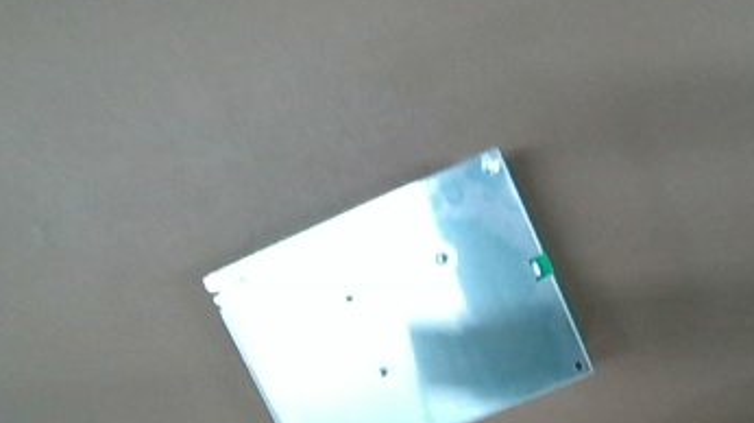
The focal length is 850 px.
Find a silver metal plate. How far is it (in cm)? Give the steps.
Position in the image: (402, 321)
Endpoints: (259, 386), (548, 257)
Span in pixels = sqrt((548 - 259)**2 + (386 - 257)**2) = 316 px
Real span ~ 12.9 cm
Distance from the camera = focal length * real span / span in pixels = 850 * 12.9 / 316 = 34.7 cm
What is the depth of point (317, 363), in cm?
34.5
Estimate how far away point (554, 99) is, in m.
0.359
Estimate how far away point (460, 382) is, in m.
0.344
